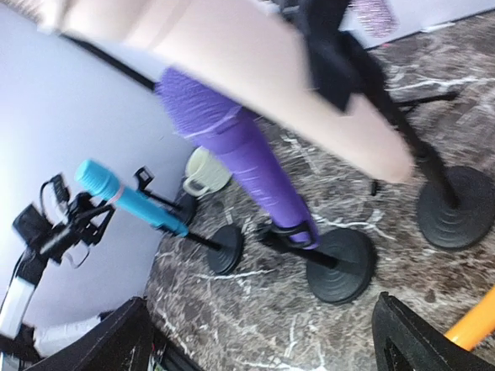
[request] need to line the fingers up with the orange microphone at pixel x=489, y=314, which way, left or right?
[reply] right
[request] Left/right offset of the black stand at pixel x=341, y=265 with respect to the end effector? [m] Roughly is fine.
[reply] 0.11 right
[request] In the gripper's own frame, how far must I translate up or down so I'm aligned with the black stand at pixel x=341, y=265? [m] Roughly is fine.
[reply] 0.19 down
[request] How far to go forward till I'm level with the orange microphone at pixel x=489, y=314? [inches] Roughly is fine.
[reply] 2
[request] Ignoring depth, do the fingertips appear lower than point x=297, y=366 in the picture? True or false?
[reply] false
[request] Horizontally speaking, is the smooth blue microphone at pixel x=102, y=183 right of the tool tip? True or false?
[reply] false
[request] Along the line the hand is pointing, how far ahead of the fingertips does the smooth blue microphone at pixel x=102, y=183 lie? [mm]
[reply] 254
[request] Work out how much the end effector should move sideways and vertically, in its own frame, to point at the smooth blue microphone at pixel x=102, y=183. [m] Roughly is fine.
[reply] 0.22 left / 0.09 down
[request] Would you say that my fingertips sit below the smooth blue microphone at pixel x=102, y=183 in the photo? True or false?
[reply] true
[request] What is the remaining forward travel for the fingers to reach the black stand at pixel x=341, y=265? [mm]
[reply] 213
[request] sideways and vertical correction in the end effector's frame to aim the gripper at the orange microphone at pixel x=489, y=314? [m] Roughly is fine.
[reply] 0.22 right / 0.12 down
